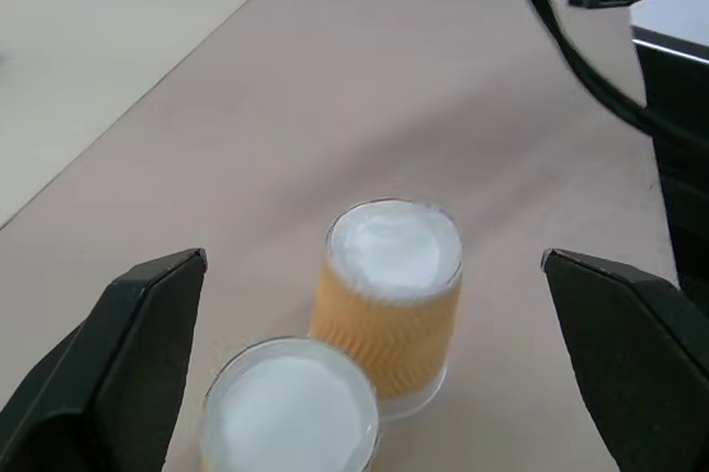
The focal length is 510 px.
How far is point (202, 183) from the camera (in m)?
0.339
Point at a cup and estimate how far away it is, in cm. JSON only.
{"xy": [385, 306], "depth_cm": 18.4}
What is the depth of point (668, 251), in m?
0.306
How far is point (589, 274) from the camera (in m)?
0.085
